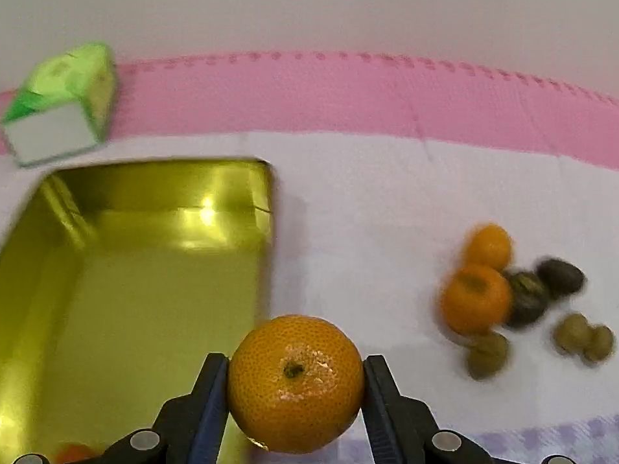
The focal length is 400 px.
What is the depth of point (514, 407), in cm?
19.5
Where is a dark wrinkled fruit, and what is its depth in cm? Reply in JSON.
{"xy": [563, 279], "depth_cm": 21.5}
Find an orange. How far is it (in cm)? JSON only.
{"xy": [297, 372], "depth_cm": 10.1}
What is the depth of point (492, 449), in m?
0.18
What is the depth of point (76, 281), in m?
0.25
